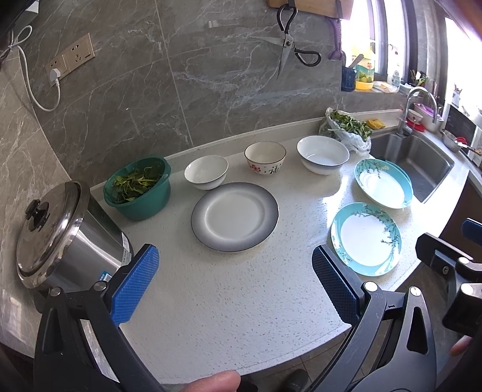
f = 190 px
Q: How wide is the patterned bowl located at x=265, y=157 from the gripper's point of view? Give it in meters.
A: Looks like 0.112 m.
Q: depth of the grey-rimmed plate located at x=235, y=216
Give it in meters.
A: The depth is 0.411 m.
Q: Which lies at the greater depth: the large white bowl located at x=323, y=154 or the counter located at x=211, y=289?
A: That would be the large white bowl.
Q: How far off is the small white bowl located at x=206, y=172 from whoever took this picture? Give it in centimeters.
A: That's 50.7 cm.
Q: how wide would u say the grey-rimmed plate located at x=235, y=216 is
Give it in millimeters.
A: It measures about 196 mm.
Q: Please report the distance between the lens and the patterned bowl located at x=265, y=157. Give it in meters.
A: It's about 0.542 m away.
